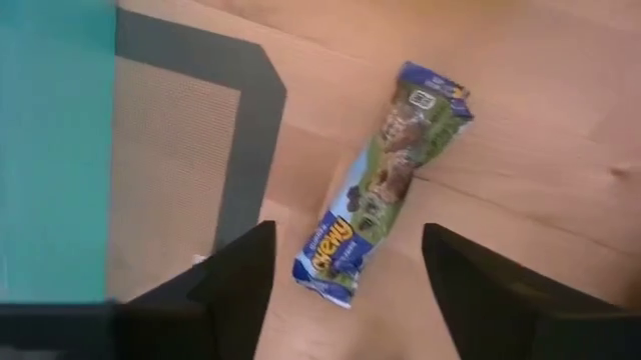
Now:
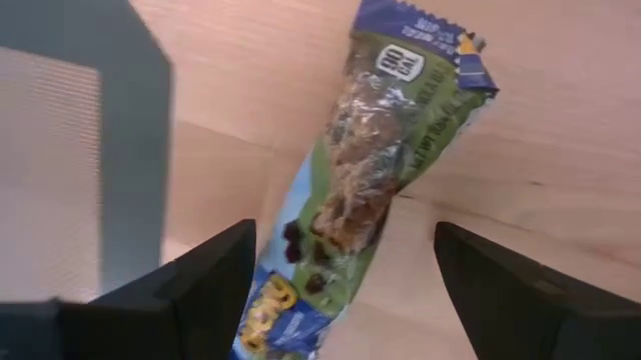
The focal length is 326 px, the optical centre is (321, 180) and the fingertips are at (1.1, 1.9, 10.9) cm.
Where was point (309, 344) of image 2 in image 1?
[356, 265]
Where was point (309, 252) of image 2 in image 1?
[363, 204]
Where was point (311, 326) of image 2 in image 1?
[360, 251]
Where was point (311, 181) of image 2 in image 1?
[368, 161]
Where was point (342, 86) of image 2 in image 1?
[389, 109]
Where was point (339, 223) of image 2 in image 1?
[384, 186]
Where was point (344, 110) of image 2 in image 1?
[390, 123]
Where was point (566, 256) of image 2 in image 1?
[519, 223]
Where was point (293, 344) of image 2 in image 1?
[346, 265]
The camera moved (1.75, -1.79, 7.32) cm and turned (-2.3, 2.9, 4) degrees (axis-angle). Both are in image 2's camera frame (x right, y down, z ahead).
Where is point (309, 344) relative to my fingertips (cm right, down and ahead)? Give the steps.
Match in image 1: (356, 265)
Lens distortion: small
Without the rotation = (356, 265) rotated by (2.3, -2.9, -4) degrees = (344, 249)
Disparity in y = 249 - 344 = -95 px
Pixels from centre = 249 - 180 = 69 px
Depth = (focal length · move down - pixels from centre · move ahead) / disparity = (326 · (-1.79) - 69 · 7.32) / (-95) = (-583.54 - 505.08) / (-95) = -1088.62 / (-95) = 11.5 cm
Right of the camera = (x - centre x) · depth / focal length = (309 - 321) · 11.5 / 326 = -0.4 cm
Down from the camera = (y - centre y) · depth / focal length = (344 - 180) · 11.5 / 326 = 5.8 cm
From the fingertips = (right, down, depth) - fingertips = (-0.4, 5.8, 11.5) - (1.1, 1.9, 10.9) = (-1.5, 3.9, 0.6) cm
Would the fingertips close on that exact spot? no
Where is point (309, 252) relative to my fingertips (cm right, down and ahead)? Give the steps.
Match in image 1: (363, 204)
Lens distortion: small
Without the rotation = (363, 204) rotated by (2.3, -2.9, -4) degrees = (347, 188)
Disparity in y = 188 - 252 = -64 px
Pixels from centre = 188 - 180 = 8 px
Depth = (focal length · move down - pixels from centre · move ahead) / disparity = (326 · (-1.79) - 8 · 7.32) / (-64) = (-583.54 - 58.56) / (-64) = -642.1 / (-64) = 10.0 cm
Right of the camera = (x - centre x) · depth / focal length = (309 - 321) · 10.0 / 326 = -0.4 cm
Down from the camera = (y - centre y) · depth / focal length = (252 - 180) · 10.0 / 326 = 2.2 cm
From the fingertips = (right, down, depth) - fingertips = (-0.4, 2.2, 10.0) - (1.1, 1.9, 10.9) = (-1.5, 0.3, -0.9) cm
Would the fingertips close on that exact spot? yes
